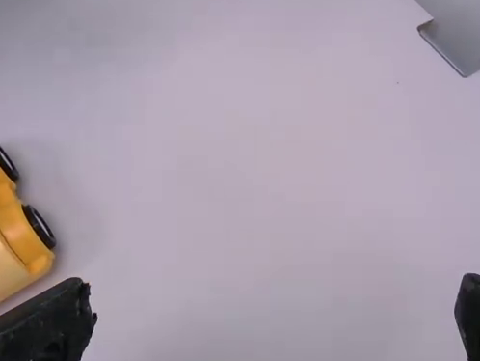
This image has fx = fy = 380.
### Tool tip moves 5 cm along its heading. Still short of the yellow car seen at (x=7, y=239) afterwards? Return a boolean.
True

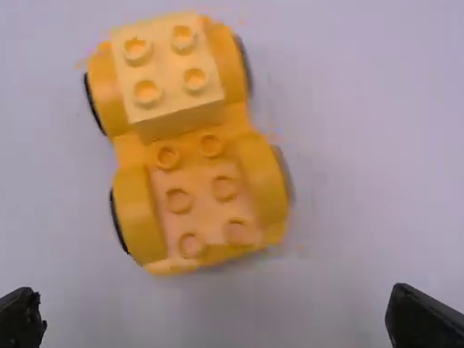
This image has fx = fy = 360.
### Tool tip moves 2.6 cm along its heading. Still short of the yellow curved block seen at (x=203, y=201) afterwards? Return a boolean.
True

